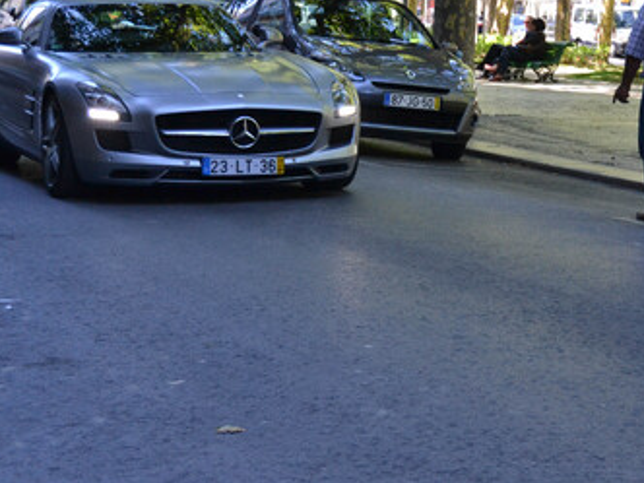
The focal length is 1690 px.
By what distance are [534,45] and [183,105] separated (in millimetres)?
24189

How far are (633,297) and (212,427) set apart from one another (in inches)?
121

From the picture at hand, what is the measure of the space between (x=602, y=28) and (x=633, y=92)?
16384 mm

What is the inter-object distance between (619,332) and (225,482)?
2.66 m

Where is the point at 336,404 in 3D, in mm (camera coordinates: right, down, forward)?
(48, 536, 5595)

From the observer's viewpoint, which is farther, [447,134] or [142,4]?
[447,134]

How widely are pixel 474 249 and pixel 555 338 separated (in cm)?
251

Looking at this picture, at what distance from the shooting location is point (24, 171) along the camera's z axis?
13198 millimetres

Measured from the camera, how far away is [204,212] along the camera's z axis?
1059 centimetres

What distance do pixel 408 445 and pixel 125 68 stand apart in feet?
21.5

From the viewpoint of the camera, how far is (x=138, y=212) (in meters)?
10.6

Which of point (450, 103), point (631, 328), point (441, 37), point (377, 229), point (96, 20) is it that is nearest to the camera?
point (631, 328)

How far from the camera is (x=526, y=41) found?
34.2m

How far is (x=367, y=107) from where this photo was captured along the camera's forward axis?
50.8ft

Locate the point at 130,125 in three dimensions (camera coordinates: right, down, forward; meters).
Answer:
(-1.20, -0.73, 10.63)

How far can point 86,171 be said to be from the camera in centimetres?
1078

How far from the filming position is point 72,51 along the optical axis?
38.7 feet

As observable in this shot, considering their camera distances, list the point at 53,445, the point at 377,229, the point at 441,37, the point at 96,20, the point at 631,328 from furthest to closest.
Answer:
1. the point at 441,37
2. the point at 96,20
3. the point at 377,229
4. the point at 631,328
5. the point at 53,445

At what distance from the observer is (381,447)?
5066 millimetres

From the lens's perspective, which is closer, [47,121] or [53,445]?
[53,445]

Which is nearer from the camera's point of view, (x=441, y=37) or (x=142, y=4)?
(x=142, y=4)

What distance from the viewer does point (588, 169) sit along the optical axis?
15526 mm

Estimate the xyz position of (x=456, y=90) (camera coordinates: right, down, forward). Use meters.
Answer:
(1.26, -1.41, 15.72)
